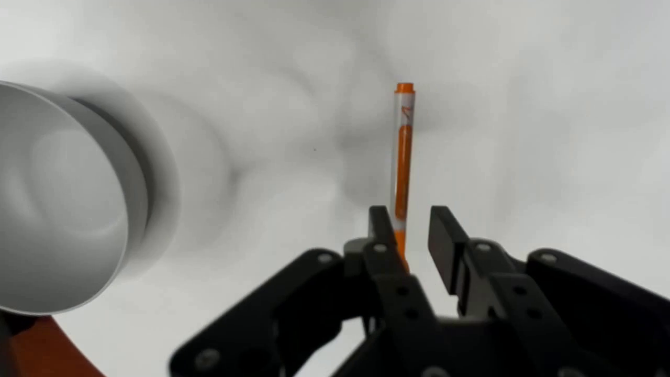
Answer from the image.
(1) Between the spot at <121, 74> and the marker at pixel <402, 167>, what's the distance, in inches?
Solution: 9.7 inches.
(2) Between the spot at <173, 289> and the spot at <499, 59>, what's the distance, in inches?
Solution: 13.2 inches.
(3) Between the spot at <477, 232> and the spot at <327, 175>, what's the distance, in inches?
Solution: 5.1 inches.
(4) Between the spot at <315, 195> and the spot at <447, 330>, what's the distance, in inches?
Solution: 9.1 inches.
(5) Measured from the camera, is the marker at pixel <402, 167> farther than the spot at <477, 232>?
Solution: No.
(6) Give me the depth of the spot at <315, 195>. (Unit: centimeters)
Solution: 31.5 centimeters.
